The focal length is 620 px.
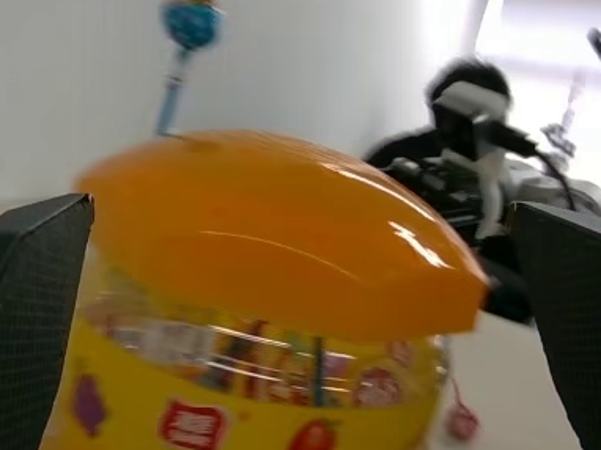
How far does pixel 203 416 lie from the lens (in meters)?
0.164

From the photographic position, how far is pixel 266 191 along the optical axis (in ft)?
0.547

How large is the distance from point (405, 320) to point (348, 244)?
0.024m

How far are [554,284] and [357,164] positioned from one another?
11.6 centimetres

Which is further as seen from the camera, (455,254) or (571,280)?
(455,254)

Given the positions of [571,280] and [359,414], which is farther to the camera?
[359,414]

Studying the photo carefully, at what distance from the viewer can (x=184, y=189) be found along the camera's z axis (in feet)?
0.548

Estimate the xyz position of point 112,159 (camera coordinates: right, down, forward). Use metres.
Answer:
(-0.061, -0.021, 0.197)

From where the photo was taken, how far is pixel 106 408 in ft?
0.557

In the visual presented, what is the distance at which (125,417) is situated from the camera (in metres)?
0.168

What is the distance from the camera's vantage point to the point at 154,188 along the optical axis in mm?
170

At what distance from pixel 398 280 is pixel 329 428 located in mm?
43

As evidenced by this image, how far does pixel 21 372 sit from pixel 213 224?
0.090 metres

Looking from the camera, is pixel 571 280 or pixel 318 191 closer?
pixel 571 280

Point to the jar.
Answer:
(260, 318)

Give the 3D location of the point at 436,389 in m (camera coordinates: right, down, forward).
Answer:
(0.039, 0.048, 0.187)

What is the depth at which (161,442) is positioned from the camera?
16.7 cm

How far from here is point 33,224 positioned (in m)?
0.076
